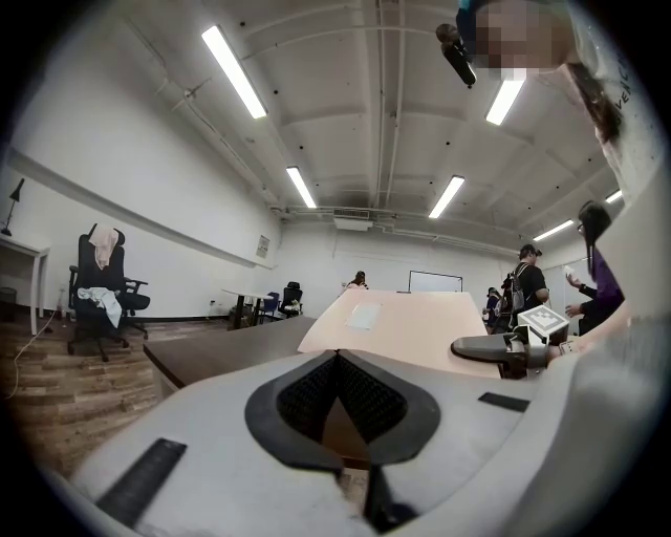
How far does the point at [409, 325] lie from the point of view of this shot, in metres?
The depth at the point at [409, 325] is 0.27 m.
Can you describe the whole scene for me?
A gripper with dark, textured jaws fills the foreground, with a light pinkish surface and a dark tabletop just beyond it. The room has white walls, a wooden-looking floor, long ceiling lights and a whiteboard on the far wall, and a black office chair draped with cloths stands on the left. Several people are around, mostly on the right, where another gripper-like device with a patterned marker cube can also be seen.
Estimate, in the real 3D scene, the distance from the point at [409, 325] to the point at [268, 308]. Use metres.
The real-world distance between the point at [409, 325] and the point at [268, 308] is approximately 3.65 m.
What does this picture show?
It is a fisheye view from a gripper with black jaws, looking across tables in a white-walled room with several people in it.
